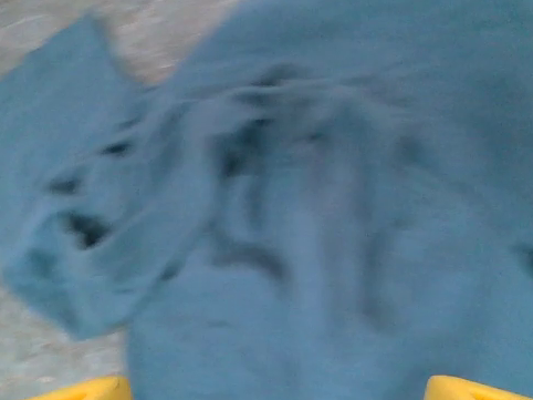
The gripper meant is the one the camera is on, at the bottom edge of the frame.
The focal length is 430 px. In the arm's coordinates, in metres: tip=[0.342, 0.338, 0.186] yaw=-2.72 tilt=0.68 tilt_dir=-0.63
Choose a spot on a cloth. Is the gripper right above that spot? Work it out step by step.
Cloth: at (364, 198)
Where the gripper would land: (387, 329)
Offset right in the image ~ -0.010 m
Offset up in the image ~ 0.075 m
Image right, in the arm's axes = (cos(yaw), sin(yaw)) = (cos(-2.72), sin(-2.72)) = (-0.912, -0.409)
Image up, in the arm's axes = (-sin(yaw), cos(yaw)) = (0.409, -0.912)
Move = offset right * image right + offset up * image up = -0.010 * (-0.912, -0.409) + 0.075 * (0.409, -0.912) = (0.040, -0.064) m
New position = tip + move = (0.342, 0.338) + (0.040, -0.064) = (0.382, 0.274) m
Distance to move = sqrt(0.040**2 + (-0.064)**2) = 0.075 m
Lined up (within 0.02 m)? 0.075 >= 0.02, so no
